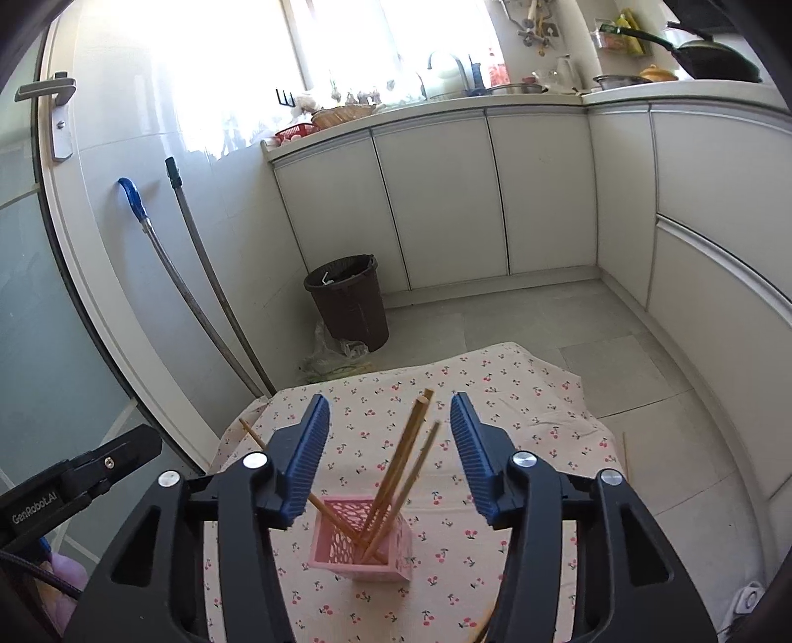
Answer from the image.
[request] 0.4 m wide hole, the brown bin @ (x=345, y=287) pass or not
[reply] Yes.
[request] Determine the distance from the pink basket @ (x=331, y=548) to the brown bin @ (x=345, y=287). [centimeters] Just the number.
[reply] 76.9
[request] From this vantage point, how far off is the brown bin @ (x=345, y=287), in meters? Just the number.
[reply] 0.916
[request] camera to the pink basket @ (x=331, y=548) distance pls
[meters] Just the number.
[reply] 0.225
